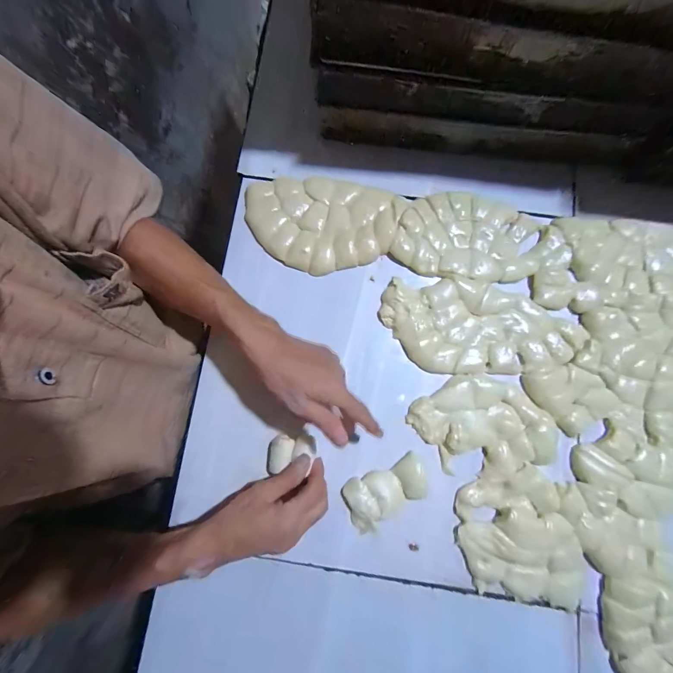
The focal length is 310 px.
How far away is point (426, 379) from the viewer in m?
0.404

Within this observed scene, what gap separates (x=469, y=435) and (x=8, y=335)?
0.444 metres

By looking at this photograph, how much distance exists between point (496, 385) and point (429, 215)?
247 mm

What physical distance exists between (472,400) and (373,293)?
192mm

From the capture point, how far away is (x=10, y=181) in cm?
21.7

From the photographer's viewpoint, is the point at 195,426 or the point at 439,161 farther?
the point at 439,161

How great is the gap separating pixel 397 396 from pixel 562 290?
0.885 feet

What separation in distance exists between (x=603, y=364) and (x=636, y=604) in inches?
10.54

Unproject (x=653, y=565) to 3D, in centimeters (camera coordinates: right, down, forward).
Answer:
(36.7, 26.4, 35.6)

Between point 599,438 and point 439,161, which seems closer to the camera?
point 599,438

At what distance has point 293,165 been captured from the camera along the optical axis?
1.471 feet

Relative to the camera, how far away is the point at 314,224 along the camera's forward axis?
0.430 metres

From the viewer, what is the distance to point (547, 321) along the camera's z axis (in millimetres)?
417

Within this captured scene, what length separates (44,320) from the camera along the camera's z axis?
0.224m

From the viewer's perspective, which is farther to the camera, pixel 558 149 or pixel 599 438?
pixel 558 149

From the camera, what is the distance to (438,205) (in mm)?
432

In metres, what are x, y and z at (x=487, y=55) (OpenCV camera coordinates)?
(0.158, -0.295, 0.323)

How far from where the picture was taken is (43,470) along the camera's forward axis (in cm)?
25.1

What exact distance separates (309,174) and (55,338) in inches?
14.24

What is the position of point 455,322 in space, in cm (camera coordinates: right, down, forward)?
(15.9, -1.9, 41.2)

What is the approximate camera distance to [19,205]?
0.224 metres
